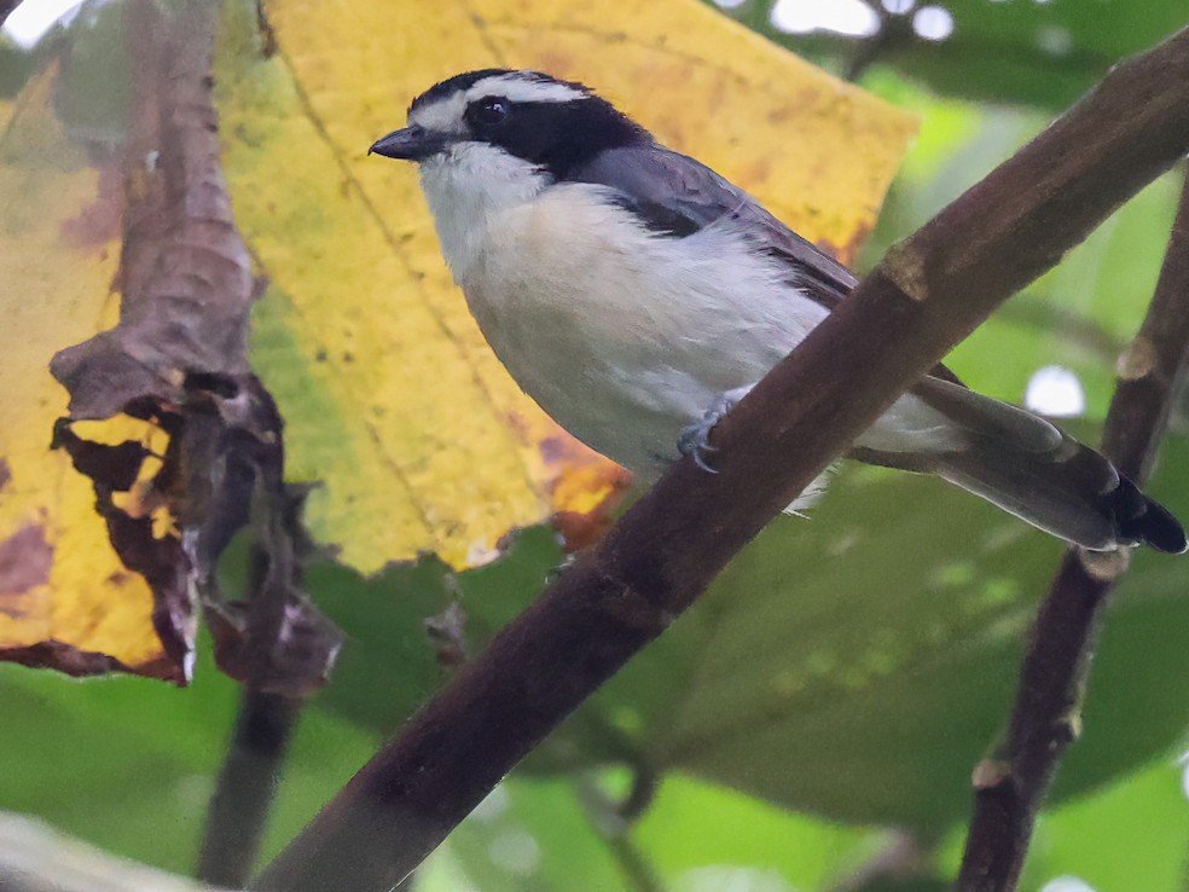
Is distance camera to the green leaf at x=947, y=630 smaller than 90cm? yes
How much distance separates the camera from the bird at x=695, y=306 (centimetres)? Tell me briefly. The bird at x=695, y=306 sits about 36.7cm away.
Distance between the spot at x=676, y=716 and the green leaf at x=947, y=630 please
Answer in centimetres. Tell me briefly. approx 4.6cm
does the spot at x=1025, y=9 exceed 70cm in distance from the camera no
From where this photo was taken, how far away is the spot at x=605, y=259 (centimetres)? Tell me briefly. The camera is 36.2cm from the spot at x=605, y=259.
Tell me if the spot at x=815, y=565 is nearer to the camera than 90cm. yes
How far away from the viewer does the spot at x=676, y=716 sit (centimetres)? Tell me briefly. About 37.5cm from the camera.
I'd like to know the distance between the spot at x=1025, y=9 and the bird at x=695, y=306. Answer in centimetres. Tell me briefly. About 8.0cm, straight-line.
